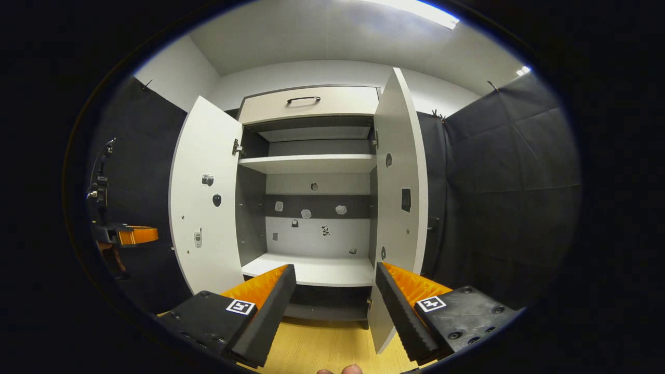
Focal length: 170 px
what depth is the spot at pixel (320, 151) at
Give it in meters.
Answer: 0.802
For the spot at pixel (357, 235) and the spot at pixel (397, 255), whose distance to the camera is larger?
Answer: spot at pixel (357, 235)
Estimate depth: the spot at pixel (445, 234). Give it in meters.
Answer: 1.022
